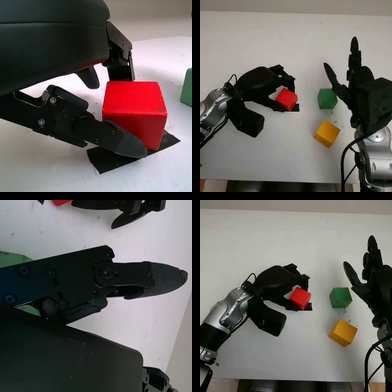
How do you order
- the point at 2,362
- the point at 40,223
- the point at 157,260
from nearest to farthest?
the point at 2,362 < the point at 40,223 < the point at 157,260

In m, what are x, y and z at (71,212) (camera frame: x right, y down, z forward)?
(-0.029, -0.098, 0.264)

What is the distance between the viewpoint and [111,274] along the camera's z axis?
0.09 meters

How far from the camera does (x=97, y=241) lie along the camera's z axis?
0.31 meters

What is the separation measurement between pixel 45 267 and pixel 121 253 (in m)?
0.29

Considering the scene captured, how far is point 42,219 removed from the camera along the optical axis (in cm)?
23.8

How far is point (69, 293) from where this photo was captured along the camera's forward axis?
0.284 feet

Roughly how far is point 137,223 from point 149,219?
0.149 ft

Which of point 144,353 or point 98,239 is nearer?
point 98,239

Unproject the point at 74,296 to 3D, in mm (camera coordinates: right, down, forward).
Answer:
(-8, 0, 87)

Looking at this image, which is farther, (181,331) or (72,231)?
(181,331)

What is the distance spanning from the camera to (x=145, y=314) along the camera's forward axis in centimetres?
45.5

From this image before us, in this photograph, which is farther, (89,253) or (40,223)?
(40,223)

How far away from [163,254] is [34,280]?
0.44 metres

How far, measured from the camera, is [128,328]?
41.2cm

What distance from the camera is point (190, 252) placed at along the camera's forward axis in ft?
1.98

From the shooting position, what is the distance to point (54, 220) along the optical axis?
249 mm

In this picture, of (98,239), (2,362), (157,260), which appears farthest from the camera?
(157,260)

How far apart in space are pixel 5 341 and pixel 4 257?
16.0cm

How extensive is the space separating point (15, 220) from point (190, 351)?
1.942 feet

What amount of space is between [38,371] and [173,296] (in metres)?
0.55

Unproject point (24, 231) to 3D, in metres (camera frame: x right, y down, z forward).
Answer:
(-0.069, -0.064, 0.226)

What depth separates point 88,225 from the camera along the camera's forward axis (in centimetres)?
28.9
